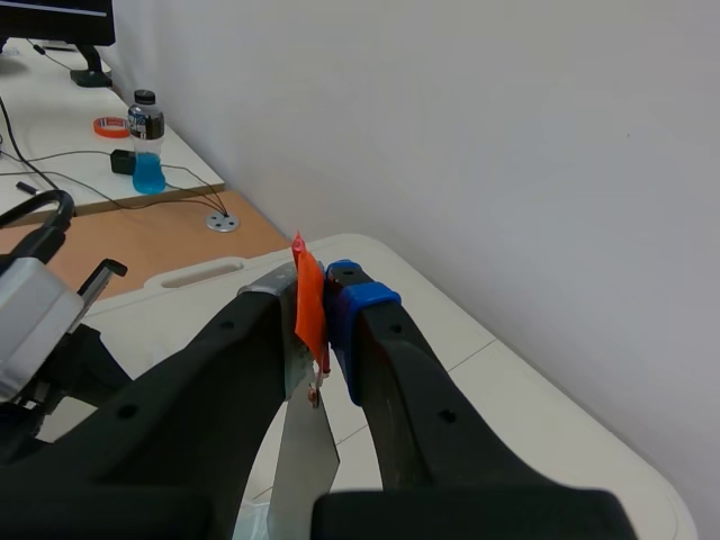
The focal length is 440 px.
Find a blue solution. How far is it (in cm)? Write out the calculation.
Position in the image: (149, 179)
Endpoints: (149, 153), (149, 194)
Apparent size = 194 − 153 = 41 px
Physical size ≈ 9.0 cm
Depth = focal length × physical size / apparent size = 440 × 9.0 / 41 = 96.6 cm
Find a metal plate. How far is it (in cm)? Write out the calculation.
Position in the image: (216, 222)
Endpoints: (206, 220), (238, 224)
Apparent size = √((238 − 206)² + (224 − 220)²) = 32 px
Physical size ≈ 7.0 cm
Depth = focal length × physical size / apparent size = 440 × 7.0 / 32 = 96.2 cm
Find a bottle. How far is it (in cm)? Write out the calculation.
Position in the image: (146, 118)
Endpoints: (145, 90), (147, 193)
Apparent size = √((147 − 145)² + (193 − 90)²) = 103 px
Physical size ≈ 22.4 cm
Depth = focal length × physical size / apparent size = 440 × 22.4 / 103 = 95.7 cm
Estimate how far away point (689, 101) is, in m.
0.43
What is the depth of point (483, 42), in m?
0.56
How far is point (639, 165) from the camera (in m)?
0.47
